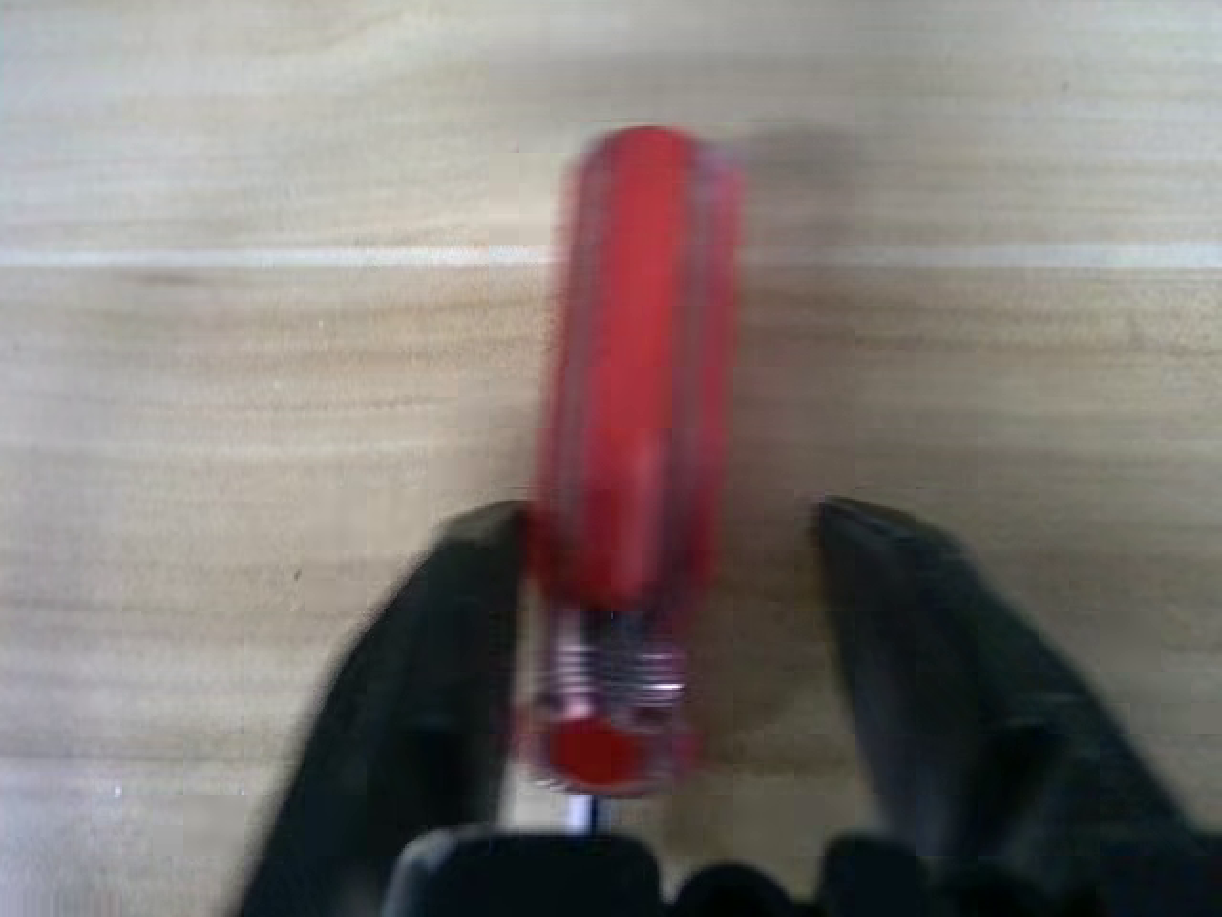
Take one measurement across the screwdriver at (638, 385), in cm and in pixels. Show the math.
Physical size ≈ 8.7 cm
Edge pixels: (591, 791), (668, 129)
Size in pixels = √((668 - 591)² + (791 - 129)²) = 666 px
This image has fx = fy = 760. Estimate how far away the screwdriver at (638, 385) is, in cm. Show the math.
Distance from the camera = focal length · physical size / size in pixels = 760 · 8.7 / 666 = 9.9 cm
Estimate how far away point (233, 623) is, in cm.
11.7
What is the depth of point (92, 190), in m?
0.14
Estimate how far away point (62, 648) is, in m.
0.12
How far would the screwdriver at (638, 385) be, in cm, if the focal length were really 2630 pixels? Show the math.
Distance from the camera = focal length · physical size / size in pixels = 2630 · 8.7 / 666 = 34.4 cm
